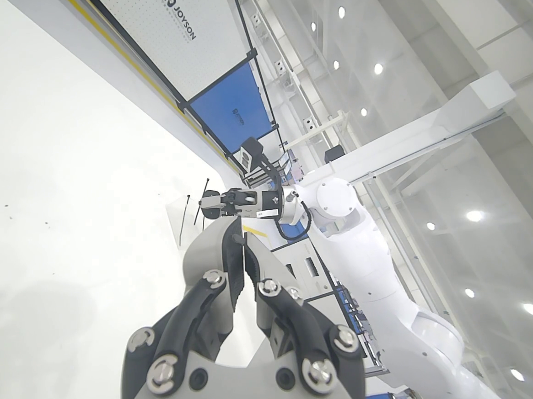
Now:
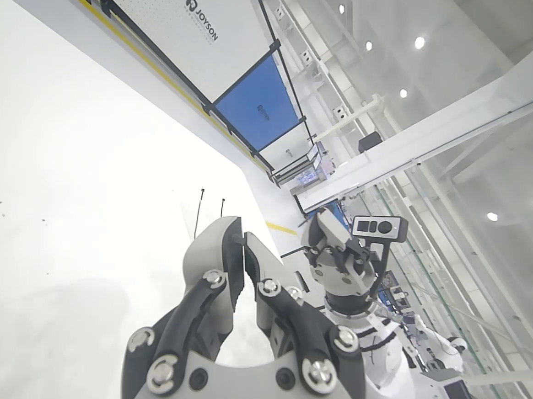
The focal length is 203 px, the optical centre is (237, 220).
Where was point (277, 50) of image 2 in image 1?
[253, 58]
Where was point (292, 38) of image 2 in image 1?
[267, 46]
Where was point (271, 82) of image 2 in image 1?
[247, 88]
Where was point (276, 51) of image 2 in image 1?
[252, 59]
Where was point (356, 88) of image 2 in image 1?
[324, 102]
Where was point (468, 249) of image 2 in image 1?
[410, 252]
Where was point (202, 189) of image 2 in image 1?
[188, 195]
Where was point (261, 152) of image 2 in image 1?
[235, 154]
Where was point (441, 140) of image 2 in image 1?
[392, 156]
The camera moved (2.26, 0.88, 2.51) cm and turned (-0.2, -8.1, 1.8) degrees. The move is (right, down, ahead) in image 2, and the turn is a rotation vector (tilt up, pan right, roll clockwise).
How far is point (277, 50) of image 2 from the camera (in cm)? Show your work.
In image 1: (253, 58)
Lens distortion: small
With the camera's turn undone = (253, 58) rotated by (0.2, 8.1, -1.8) degrees = (277, 53)
Parallax in y = 53 − 50 = 3 px, too small to triangulate
Estimated depth ≈ 188.4 cm
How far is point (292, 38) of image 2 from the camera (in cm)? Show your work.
In image 1: (267, 46)
Lens distortion: small
With the camera's turn undone = (267, 46) rotated by (0.2, 8.1, -1.8) degrees = (292, 38)
Parallax in x = 292 − 292 = 0 px, too small to triangulate
Estimated depth ≈ 390.5 cm
